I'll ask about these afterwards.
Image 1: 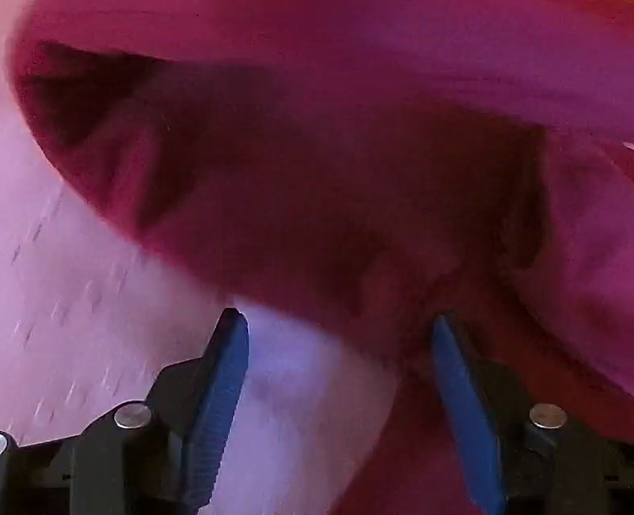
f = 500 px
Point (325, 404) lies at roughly 0.122 metres from the camera.
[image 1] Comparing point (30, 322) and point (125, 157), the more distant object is point (125, 157).
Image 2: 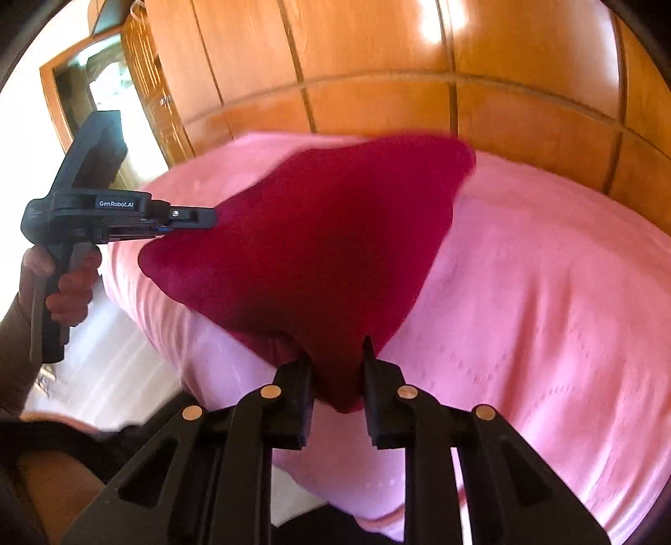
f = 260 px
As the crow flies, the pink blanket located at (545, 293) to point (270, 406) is 0.206 metres.
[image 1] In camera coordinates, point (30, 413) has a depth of 0.097 metres.
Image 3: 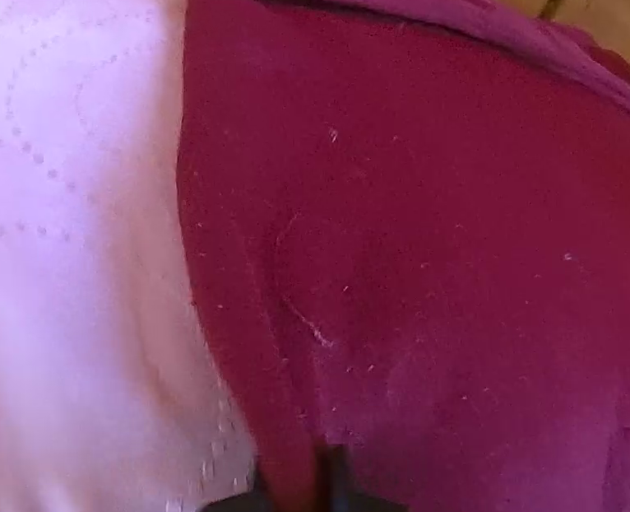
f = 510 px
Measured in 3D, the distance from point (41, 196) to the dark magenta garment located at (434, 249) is 0.136 metres.
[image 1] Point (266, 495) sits 0.106 metres from the camera.
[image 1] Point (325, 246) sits 0.141 metres from the camera.
